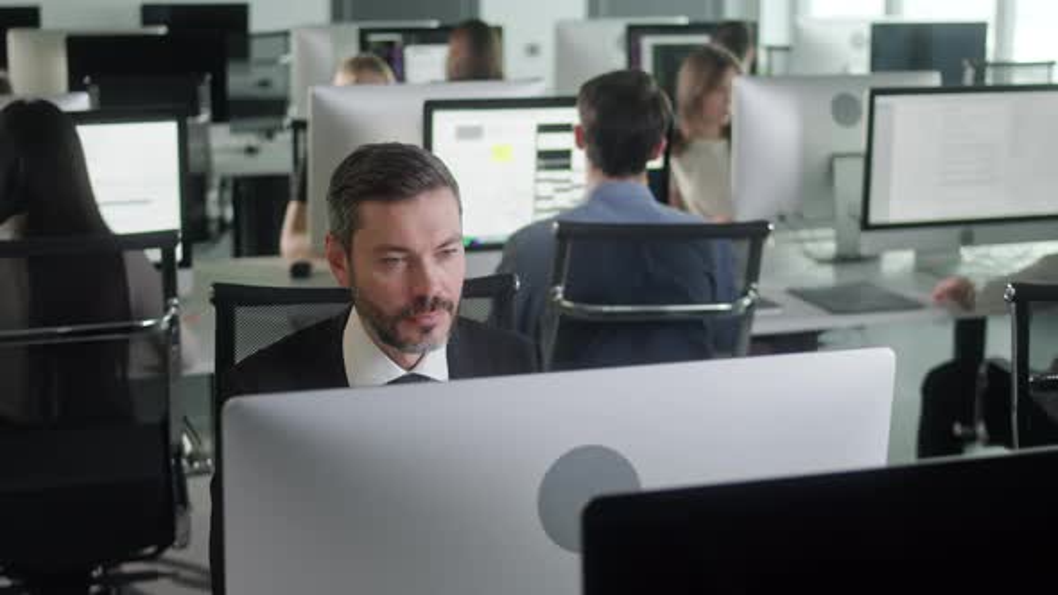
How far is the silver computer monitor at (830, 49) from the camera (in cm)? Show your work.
Opposite edges: (791, 46), (870, 46)
Real span: about 34.0 cm
Span in the image = 870 - 791 = 79 px
Focal length: about 1380 px
Depth = focal length * real span / span in the image = 1380 * 34.0 / 79 = 593.9 cm
